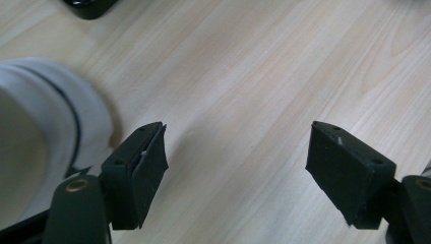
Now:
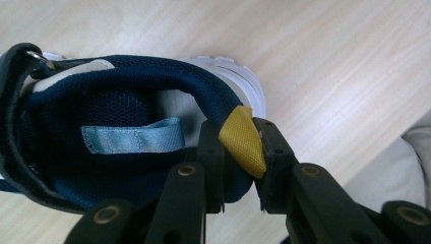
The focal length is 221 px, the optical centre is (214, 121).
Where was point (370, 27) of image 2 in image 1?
[327, 68]
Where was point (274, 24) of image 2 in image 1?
[211, 80]
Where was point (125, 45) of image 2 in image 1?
hidden
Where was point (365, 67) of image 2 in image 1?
[335, 113]
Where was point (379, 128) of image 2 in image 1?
hidden
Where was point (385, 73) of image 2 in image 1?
[362, 116]
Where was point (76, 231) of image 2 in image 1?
on the gripper
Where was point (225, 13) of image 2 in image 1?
[148, 76]
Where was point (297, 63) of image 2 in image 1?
[248, 120]
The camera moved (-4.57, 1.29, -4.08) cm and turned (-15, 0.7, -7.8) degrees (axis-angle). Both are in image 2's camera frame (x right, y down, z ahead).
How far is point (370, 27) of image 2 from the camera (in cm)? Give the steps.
Same point in image 1: (327, 68)
Lens distortion: small
Without the rotation = (327, 68) rotated by (15, -0.7, 7.8) degrees = (345, 20)
Disparity in x = 345 - 370 = -25 px
Pixels from centre = 345 - 214 = 131 px
Depth = (focal length · move right - pixels from centre · move ahead) / disparity = (221 · (-4.57) - 131 · (-4.08)) / (-25) = (-1009.97 - (-534.48)) / (-25) = -475.49 / (-25) = 19.0 cm
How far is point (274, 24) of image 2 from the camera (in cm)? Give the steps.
Same point in image 1: (211, 80)
Lens distortion: small
Without the rotation = (211, 80) rotated by (15, -0.7, 7.8) degrees = (218, 15)
Disparity in x = 218 - 274 = -56 px
Pixels from centre = 218 - 214 = 4 px
Depth = (focal length · move right - pixels from centre · move ahead) / disparity = (221 · (-4.57) - 4 · (-4.08)) / (-56) = (-1009.97 - (-16.32)) / (-56) = -993.65 / (-56) = 17.7 cm
